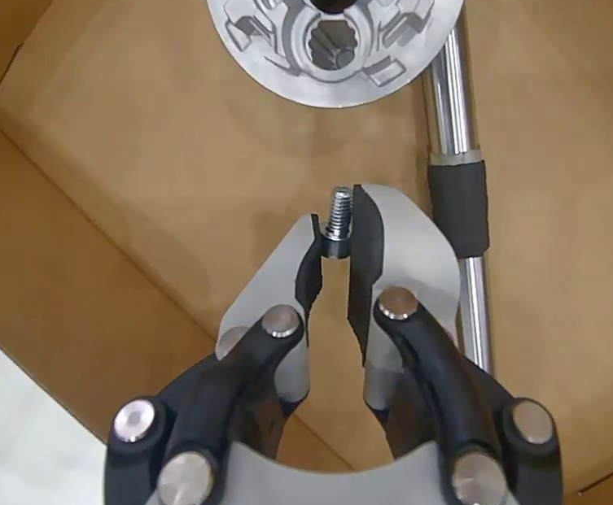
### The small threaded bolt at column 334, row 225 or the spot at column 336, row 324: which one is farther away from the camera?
Farther: the spot at column 336, row 324

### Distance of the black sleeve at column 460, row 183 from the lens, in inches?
Approximately 4.9 inches.

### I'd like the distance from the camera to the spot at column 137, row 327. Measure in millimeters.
Somewhere near 166 millimeters.

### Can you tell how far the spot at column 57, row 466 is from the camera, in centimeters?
25.0 centimeters, roughly.

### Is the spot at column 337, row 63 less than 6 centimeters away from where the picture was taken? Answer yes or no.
no

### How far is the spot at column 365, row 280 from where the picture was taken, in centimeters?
It's 10.3 centimeters away.

